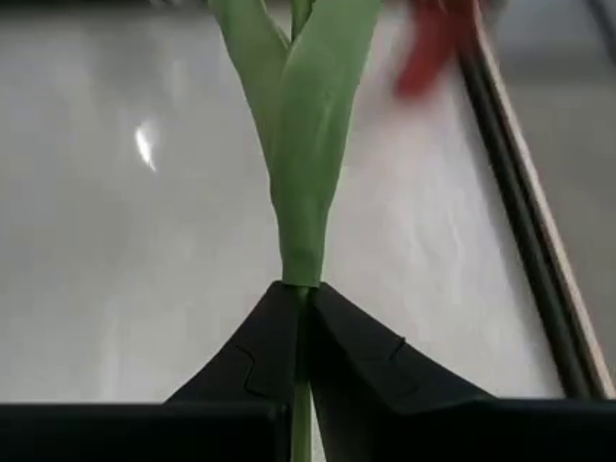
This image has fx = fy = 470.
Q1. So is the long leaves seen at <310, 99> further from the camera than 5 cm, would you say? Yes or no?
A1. yes

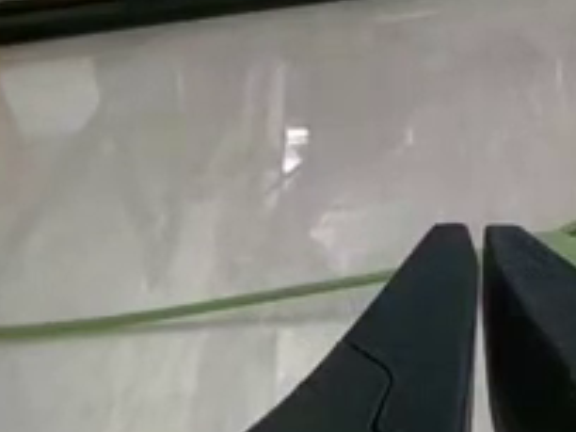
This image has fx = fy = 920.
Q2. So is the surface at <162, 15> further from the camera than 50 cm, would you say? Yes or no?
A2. yes

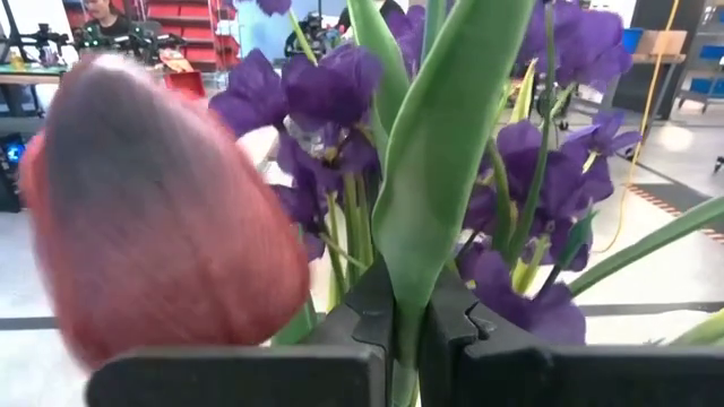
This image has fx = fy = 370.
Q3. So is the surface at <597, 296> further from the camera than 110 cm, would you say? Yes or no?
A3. yes

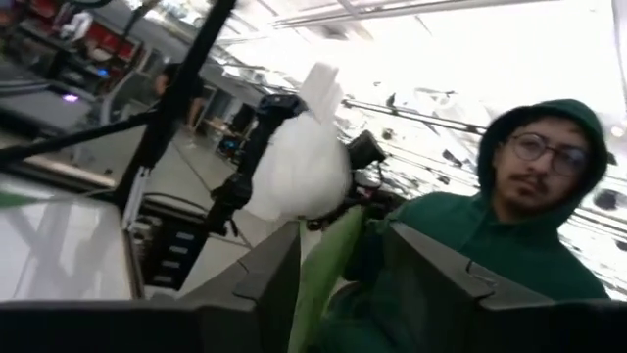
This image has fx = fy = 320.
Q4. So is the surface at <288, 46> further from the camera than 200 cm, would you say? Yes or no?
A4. yes

